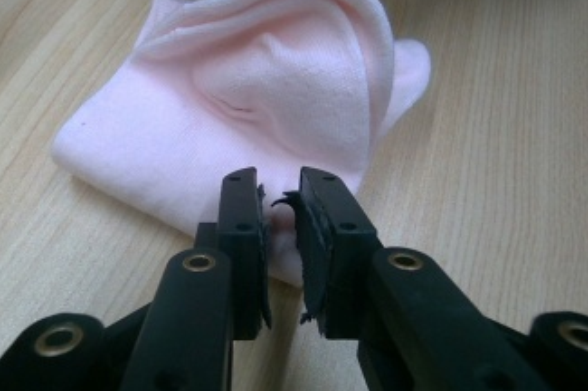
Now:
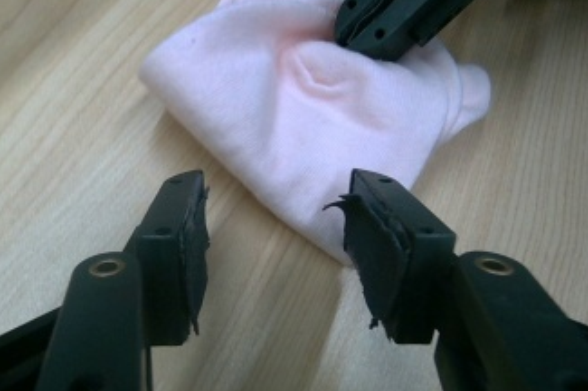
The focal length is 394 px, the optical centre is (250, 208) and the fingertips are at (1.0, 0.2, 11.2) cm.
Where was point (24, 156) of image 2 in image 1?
out of view
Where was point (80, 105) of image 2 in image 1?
[7, 161]
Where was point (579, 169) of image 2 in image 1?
[527, 148]
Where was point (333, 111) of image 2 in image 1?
[260, 136]
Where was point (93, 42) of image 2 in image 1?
[15, 91]
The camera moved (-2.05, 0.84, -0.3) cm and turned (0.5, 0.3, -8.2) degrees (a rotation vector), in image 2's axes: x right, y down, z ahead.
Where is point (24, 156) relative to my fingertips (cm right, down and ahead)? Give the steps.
Match in image 1: out of view, so can't triangulate
Depth ~ 11.8 cm
Right of the camera = (x - centre x) * depth / focal length = (24 - 250) * 11.8 / 394 = -6.8 cm
Down from the camera = (y - centre y) * depth / focal length = (156 - 208) * 11.8 / 394 = -1.6 cm
Offset = (right, down, depth) - fingertips = (-6.8, -1.6, 11.8) - (1.0, 0.2, 11.2) = (-7.8, -1.8, 0.6) cm
Between the fingers? no
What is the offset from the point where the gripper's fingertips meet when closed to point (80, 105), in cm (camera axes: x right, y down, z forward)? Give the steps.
Match in image 1: (7, 161)
Lens distortion: small
Corrected for the turn = (7, 161) rotated by (-0.5, -0.3, 8.2) degrees = (13, 130)
Disparity in x = 13 - 80 = -67 px
Pixels from centre = 13 - 250 = -237 px
Depth = (focal length * move right - pixels from centre * move ahead) / disparity = (394 * (-2.05) - (-237) * (-0.3)) / (-67) = (-807.7 - 71.1) / (-67) = -878.8 / (-67) = 13.1 cm
Right of the camera = (x - centre x) * depth / focal length = (80 - 250) * 13.1 / 394 = -5.7 cm
Down from the camera = (y - centre y) * depth / focal length = (105 - 208) * 13.1 / 394 = -3.4 cm
Offset = (right, down, depth) - fingertips = (-5.7, -3.4, 13.1) - (1.0, 0.2, 11.2) = (-6.7, -3.6, 1.9) cm
Between the fingers? no
